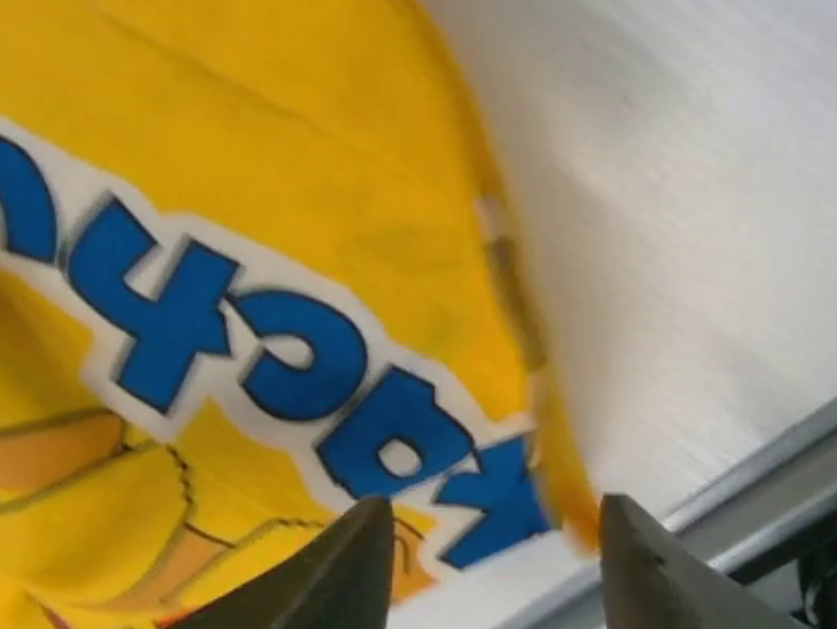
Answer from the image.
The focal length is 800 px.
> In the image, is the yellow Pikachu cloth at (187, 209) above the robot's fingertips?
Yes.
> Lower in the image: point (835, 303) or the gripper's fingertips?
The gripper's fingertips.
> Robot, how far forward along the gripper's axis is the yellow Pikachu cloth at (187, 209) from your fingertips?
0.093 metres.
